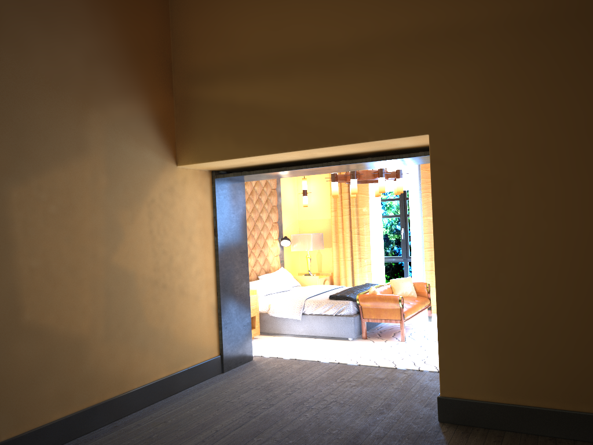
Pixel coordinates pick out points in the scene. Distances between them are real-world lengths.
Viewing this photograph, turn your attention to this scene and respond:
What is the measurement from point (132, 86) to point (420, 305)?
191 inches

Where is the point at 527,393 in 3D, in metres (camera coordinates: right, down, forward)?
(1.64, 1.13, 3.65)

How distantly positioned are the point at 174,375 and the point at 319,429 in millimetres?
1686

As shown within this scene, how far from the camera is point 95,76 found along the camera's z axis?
4234 mm

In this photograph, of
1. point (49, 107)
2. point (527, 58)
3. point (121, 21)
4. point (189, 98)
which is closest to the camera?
point (527, 58)

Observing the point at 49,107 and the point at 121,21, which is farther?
the point at 121,21

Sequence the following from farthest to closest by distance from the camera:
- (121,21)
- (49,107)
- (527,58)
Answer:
(121,21) > (49,107) > (527,58)

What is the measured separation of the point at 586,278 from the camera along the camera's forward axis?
3.45 m

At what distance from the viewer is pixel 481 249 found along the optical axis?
3.76 metres

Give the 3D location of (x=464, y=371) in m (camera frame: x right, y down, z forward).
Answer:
(1.26, 1.03, 3.85)

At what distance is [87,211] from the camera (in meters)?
4.11

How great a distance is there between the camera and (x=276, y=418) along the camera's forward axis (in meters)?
4.16

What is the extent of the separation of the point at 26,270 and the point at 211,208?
2.21 metres

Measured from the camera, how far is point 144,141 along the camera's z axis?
470cm

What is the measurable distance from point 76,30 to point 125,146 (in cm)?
98

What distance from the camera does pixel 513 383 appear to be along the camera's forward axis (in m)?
3.68

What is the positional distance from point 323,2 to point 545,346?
10.5 ft

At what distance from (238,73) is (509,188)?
8.45 feet

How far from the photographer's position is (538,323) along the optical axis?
3.60 metres

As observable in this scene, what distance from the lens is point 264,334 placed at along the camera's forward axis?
7533mm

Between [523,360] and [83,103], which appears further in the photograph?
[83,103]

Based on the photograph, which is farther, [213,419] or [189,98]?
[189,98]

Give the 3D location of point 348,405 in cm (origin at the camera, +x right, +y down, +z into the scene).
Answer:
(45, 147, 439)
